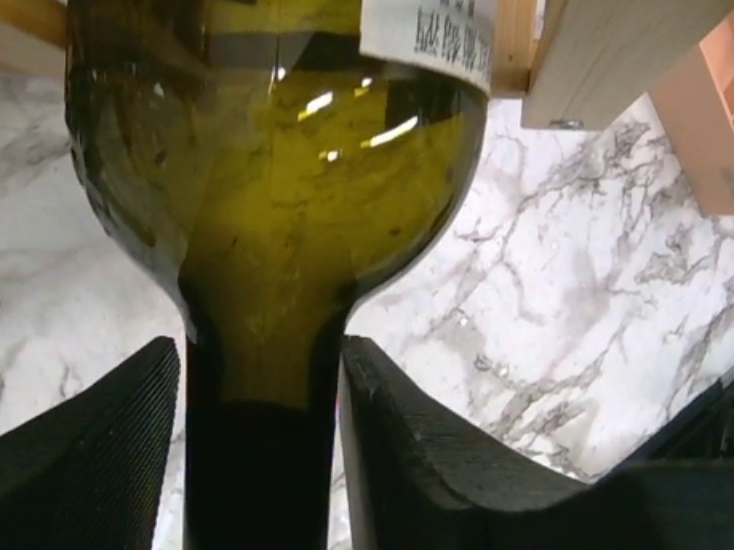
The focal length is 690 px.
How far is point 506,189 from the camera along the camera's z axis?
1.275ft

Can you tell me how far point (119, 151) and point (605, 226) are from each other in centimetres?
39.0

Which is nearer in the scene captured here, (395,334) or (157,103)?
(157,103)

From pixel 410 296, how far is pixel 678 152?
0.815 ft

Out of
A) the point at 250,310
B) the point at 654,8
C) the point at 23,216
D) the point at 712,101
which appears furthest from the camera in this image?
the point at 712,101

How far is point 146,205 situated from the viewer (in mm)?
105

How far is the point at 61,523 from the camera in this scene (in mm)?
75

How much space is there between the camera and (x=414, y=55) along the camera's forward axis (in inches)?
4.00

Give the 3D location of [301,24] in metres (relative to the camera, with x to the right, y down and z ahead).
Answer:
(-0.009, -0.035, 0.096)

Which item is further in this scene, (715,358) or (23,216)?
(715,358)

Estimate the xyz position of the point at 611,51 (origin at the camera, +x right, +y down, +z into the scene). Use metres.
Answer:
(0.034, -0.031, 0.100)

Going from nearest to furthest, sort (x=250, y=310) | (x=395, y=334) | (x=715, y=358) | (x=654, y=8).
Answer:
(x=654, y=8) → (x=250, y=310) → (x=395, y=334) → (x=715, y=358)

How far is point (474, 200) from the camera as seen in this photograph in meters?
0.374

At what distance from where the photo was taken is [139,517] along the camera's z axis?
0.385 feet

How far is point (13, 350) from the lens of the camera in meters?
0.236

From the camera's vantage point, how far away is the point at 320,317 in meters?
0.113

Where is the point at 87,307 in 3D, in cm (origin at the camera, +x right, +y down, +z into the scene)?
(-10.5, 1.2, 25.1)

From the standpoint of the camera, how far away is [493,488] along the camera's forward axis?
71 millimetres

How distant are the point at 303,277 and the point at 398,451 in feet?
0.106

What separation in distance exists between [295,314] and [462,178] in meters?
0.037

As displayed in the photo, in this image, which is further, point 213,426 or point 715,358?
point 715,358

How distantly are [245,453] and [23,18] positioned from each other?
0.078 meters

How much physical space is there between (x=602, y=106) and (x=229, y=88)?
69mm
